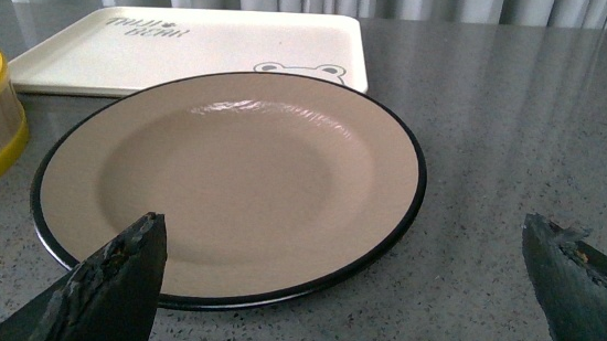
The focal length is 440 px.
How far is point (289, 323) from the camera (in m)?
0.22
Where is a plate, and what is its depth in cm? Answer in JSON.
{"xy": [233, 177], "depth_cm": 30.2}
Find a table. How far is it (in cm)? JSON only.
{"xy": [520, 112], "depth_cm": 42.6}
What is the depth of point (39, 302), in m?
0.07
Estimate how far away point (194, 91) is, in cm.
34.6
